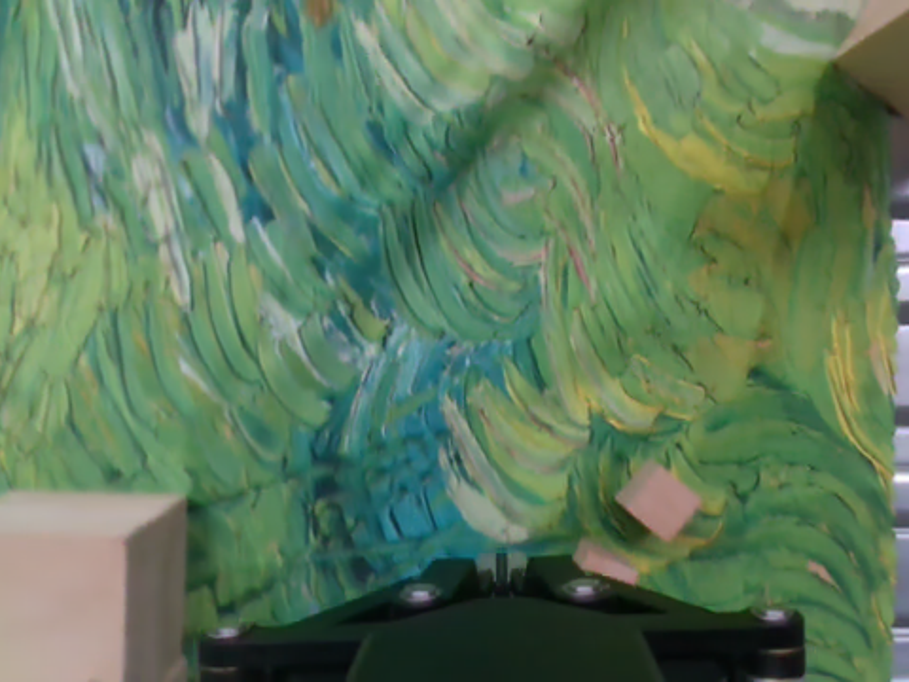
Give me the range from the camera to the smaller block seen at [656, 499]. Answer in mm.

304mm

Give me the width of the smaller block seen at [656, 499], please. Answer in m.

0.024m

